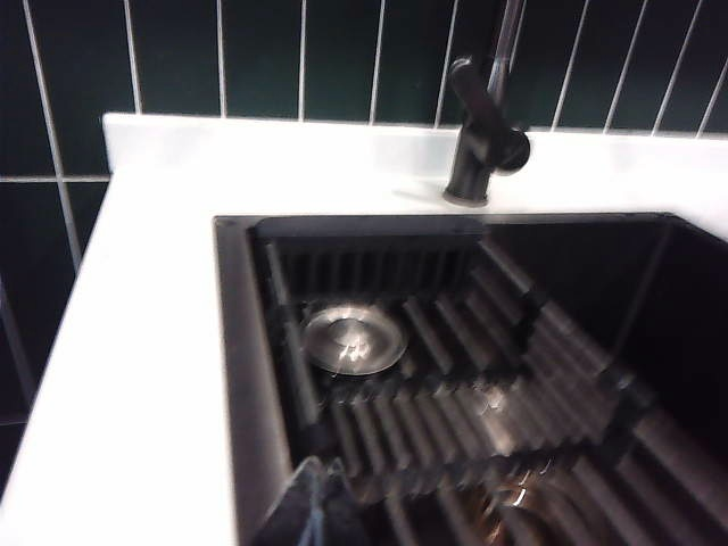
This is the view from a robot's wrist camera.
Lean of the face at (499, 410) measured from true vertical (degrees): 89
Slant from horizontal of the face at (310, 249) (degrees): 84
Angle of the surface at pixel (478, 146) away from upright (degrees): 15
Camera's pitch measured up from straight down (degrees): 61
